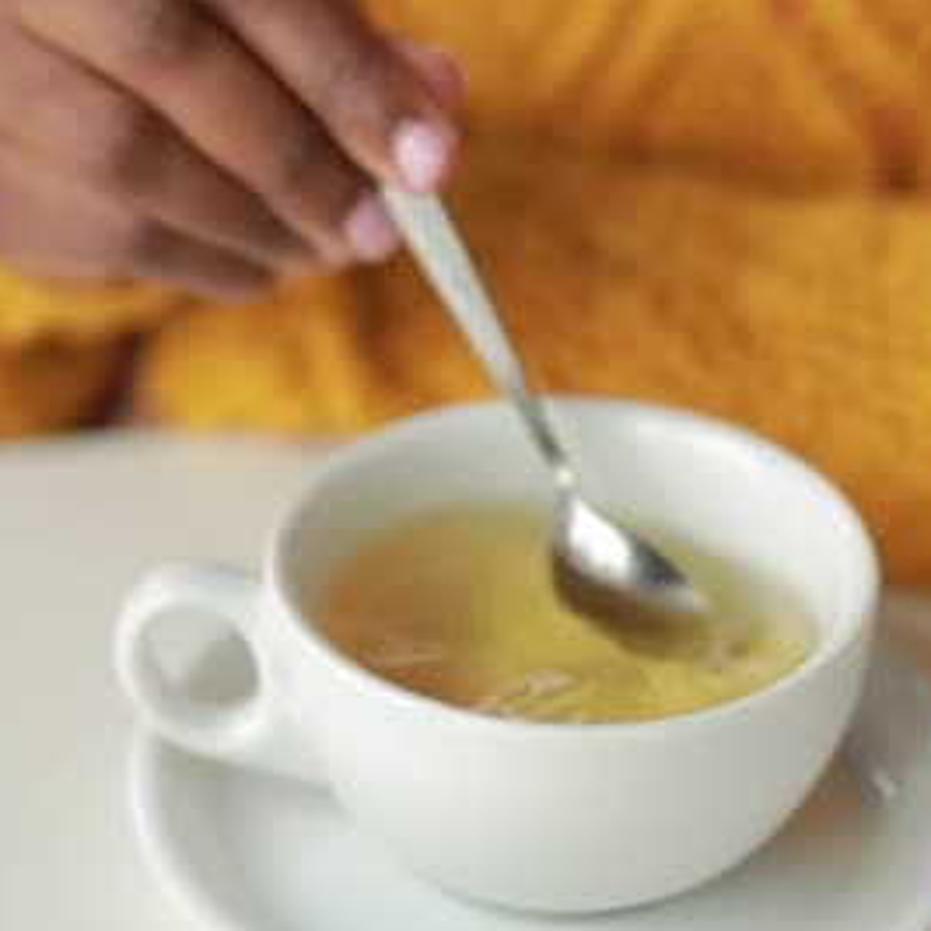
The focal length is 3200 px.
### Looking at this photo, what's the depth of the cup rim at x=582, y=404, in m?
0.605 m

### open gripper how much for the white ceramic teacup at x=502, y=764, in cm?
8.5 cm

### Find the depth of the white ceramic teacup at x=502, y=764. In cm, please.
51.7 cm

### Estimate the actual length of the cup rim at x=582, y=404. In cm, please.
10.6 cm

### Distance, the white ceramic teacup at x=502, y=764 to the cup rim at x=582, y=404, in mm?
109 mm

